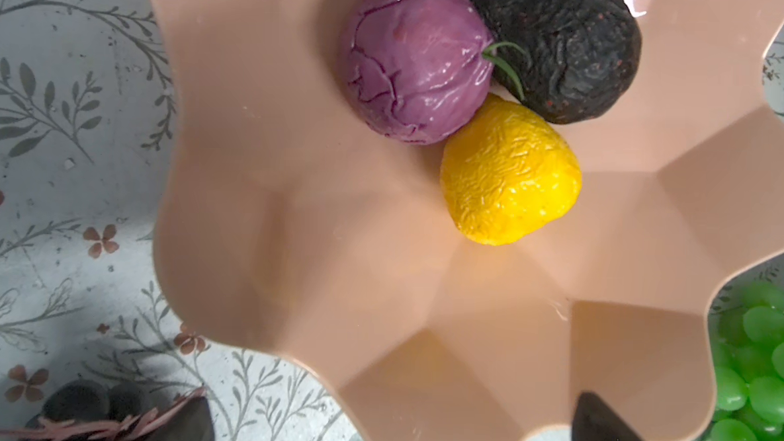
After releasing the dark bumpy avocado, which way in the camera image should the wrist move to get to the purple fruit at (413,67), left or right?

left

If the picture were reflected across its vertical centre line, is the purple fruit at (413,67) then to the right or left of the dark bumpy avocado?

right

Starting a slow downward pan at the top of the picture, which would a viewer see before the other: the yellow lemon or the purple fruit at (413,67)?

the purple fruit

